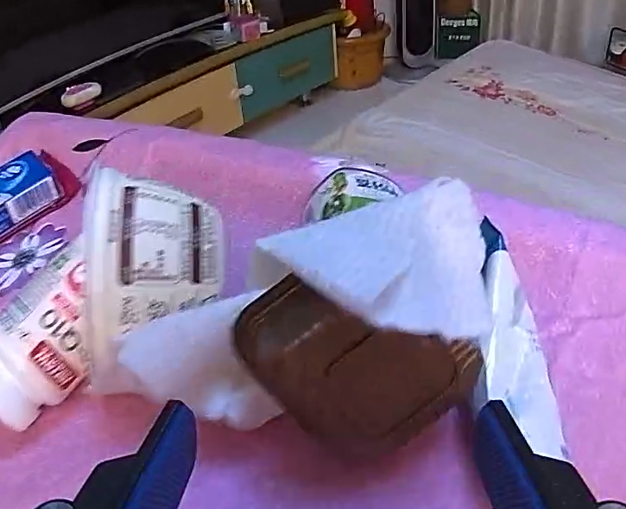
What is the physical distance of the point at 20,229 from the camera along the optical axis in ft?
1.033

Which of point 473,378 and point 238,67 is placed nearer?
point 473,378

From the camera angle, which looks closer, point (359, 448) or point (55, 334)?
point (359, 448)

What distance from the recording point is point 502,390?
17.3 centimetres

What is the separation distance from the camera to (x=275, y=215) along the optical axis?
0.285 m

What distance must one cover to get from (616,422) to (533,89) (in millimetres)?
1786

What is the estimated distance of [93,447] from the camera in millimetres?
192

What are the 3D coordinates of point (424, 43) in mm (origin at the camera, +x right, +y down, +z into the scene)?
(483, -935, 2187)

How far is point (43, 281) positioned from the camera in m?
0.199

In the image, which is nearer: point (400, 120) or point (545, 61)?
point (400, 120)

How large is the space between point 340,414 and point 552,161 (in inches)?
53.57

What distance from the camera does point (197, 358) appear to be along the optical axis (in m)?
0.163

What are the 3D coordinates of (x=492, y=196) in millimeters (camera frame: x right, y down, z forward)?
(90, -30, 255)

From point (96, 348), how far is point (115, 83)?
4.930 feet

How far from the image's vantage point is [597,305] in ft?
0.689

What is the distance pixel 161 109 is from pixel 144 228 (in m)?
1.452

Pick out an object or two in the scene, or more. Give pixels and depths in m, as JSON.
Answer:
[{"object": "brown tray", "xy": [348, 371], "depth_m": 0.150}, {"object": "tub", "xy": [154, 250], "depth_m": 0.179}, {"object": "white plastic wrapper", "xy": [521, 336], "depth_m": 0.187}]

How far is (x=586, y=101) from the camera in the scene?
1.614 meters
